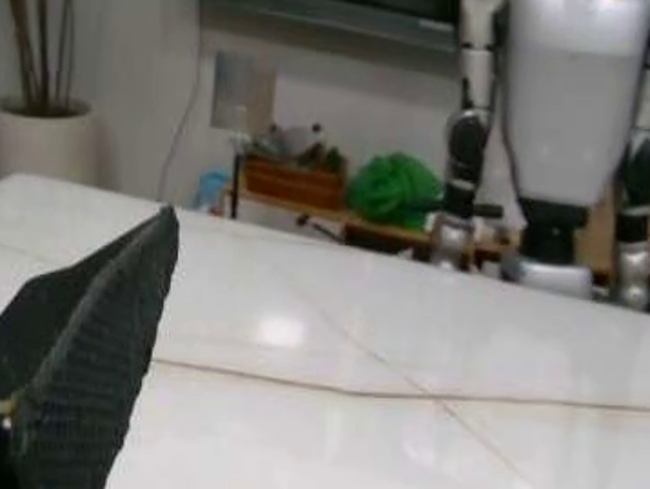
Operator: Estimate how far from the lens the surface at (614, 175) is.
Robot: The estimated depth of the surface at (614, 175) from the camera is 35.3 inches.
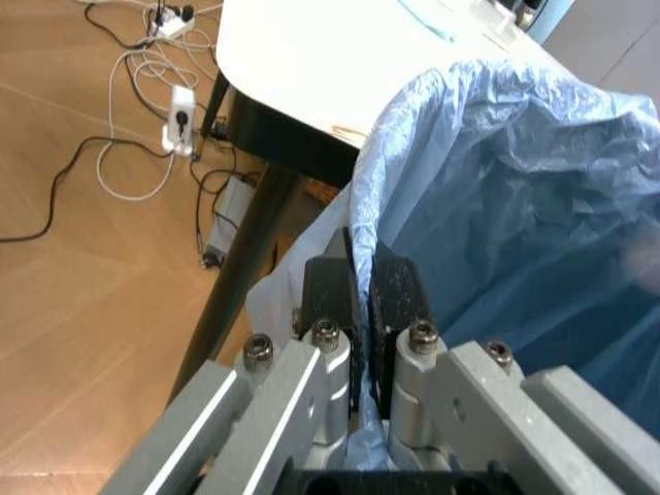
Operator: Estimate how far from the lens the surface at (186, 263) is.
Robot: The estimated depth of the surface at (186, 263) from the camera is 39.8 inches.
